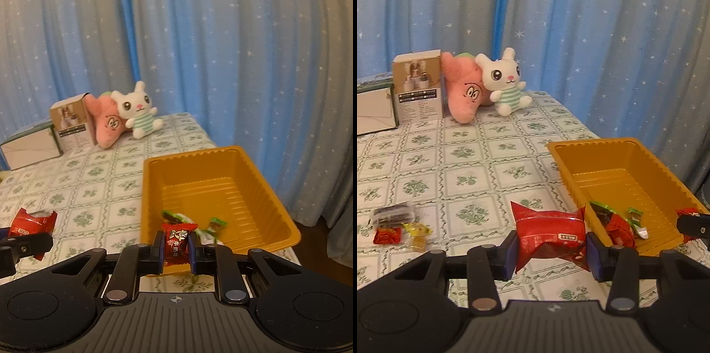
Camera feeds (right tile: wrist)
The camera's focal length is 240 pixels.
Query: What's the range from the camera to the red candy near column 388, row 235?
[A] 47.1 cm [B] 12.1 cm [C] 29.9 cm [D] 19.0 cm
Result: C
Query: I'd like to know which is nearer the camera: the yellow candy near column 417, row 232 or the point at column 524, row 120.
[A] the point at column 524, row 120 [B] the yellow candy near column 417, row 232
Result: B
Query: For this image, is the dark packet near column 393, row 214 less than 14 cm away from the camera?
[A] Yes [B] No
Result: B
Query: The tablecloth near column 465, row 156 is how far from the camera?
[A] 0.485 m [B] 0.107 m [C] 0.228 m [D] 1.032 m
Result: A
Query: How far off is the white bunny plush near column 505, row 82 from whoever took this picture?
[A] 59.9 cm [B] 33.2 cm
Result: A
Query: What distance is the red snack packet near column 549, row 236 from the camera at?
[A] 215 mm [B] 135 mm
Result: B
